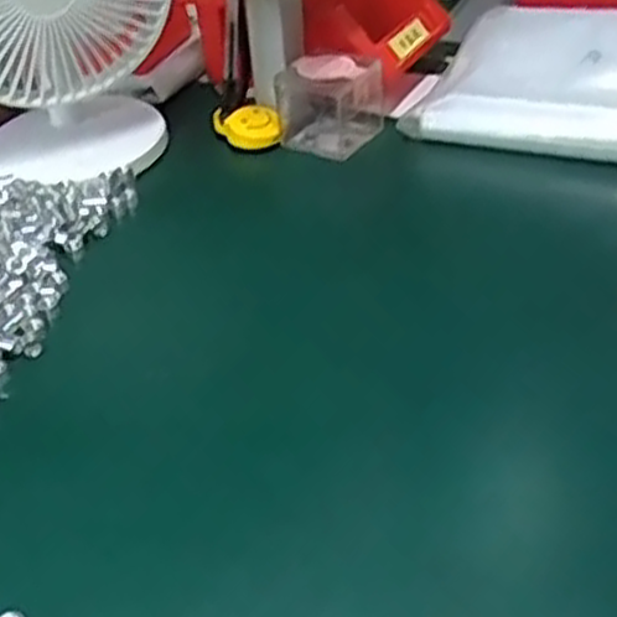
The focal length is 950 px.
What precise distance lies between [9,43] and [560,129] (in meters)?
0.369

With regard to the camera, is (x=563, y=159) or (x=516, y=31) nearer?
(x=563, y=159)

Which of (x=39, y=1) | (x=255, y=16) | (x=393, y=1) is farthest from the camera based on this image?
(x=393, y=1)

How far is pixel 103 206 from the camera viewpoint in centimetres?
63.7

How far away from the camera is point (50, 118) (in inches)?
28.92

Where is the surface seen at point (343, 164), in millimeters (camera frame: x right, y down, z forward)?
(26, -105, 693)

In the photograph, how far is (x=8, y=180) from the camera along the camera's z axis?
0.644 metres

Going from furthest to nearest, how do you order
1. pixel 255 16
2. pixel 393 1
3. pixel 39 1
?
pixel 393 1 → pixel 255 16 → pixel 39 1

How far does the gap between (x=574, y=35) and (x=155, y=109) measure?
0.317m

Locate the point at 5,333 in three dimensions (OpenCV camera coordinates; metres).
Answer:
(-0.170, 0.014, 0.527)

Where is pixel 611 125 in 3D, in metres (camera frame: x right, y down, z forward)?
(0.190, -0.115, 0.606)

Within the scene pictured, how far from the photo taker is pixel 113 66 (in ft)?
2.152

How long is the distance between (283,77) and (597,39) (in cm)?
22.6

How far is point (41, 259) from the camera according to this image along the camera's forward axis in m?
0.583

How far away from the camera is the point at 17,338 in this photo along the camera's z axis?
524mm

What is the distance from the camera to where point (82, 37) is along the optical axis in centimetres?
63.7

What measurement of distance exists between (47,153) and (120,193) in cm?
9.1

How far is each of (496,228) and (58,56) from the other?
32.0 centimetres

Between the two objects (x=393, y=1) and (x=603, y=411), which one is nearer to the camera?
(x=603, y=411)

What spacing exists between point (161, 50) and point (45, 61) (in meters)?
0.231

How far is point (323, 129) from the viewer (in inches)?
27.48

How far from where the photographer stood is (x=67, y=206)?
2.056 feet

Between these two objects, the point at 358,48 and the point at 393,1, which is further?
the point at 393,1
